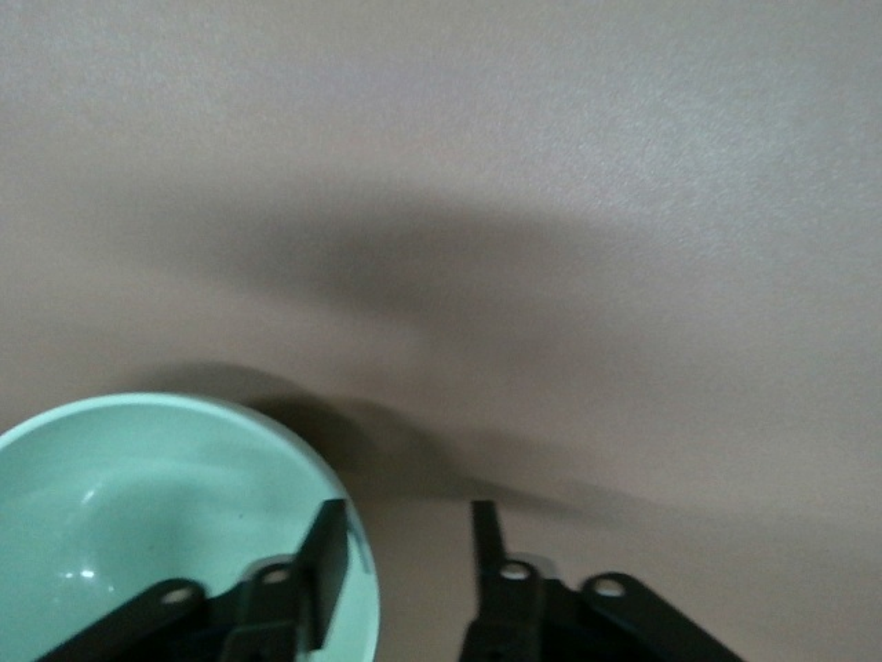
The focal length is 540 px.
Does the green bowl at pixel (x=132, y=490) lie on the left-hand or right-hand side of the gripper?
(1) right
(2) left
2
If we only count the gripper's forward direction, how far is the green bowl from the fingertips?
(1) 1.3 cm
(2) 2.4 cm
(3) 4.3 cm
2
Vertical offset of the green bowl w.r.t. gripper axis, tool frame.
0.2 cm up
